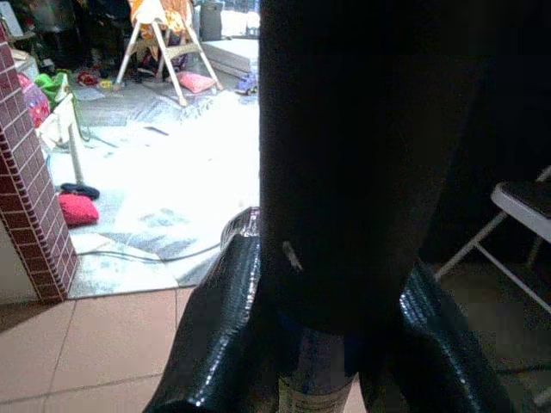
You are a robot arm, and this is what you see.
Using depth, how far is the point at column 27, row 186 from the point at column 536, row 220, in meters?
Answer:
About 1.223m apart.
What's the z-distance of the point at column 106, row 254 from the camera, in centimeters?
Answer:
119.9cm or so.
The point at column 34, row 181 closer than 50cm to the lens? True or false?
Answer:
False
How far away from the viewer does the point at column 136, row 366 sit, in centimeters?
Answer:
Close to 88.2cm.
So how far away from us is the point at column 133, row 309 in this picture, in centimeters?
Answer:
About 101.8cm from the camera.
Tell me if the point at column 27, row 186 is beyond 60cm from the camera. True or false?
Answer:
True
